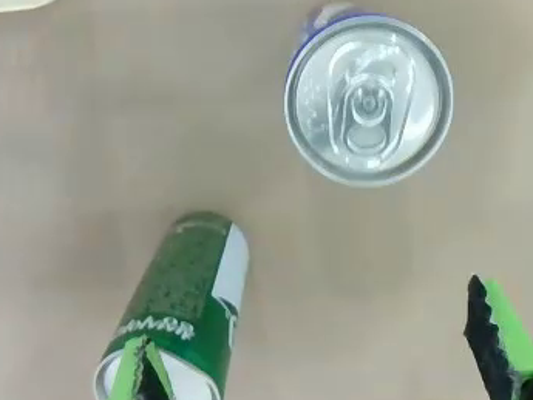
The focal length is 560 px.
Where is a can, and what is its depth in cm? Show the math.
Location: (370, 85)
Endpoints: (341, 181), (395, 19)
Size in the image = sqrt((395 - 341)^2 + (181 - 19)^2) = 171 px
Physical size: about 5.1 cm
Distance from the camera = focal length * physical size / size in the image = 560 * 5.1 / 171 = 16.7 cm
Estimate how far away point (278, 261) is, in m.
0.331
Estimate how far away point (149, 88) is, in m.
0.301
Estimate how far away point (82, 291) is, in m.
0.346
